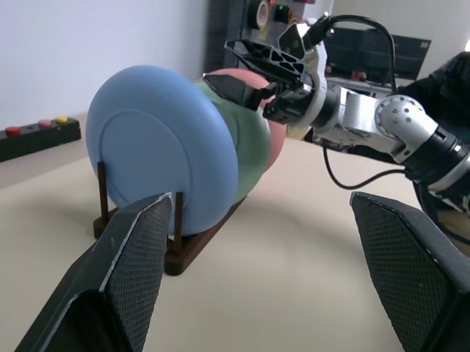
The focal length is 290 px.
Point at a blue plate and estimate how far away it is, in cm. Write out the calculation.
Location: (158, 135)
Edges: (88, 116), (237, 177)
Size in pixels = √((237 - 88)² + (177 - 116)²) = 161 px
Physical size ≈ 15.3 cm
Depth = focal length · physical size / size in pixels = 290 · 15.3 / 161 = 27.6 cm
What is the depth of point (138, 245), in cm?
7.2
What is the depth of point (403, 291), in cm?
7.1
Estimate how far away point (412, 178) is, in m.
0.329
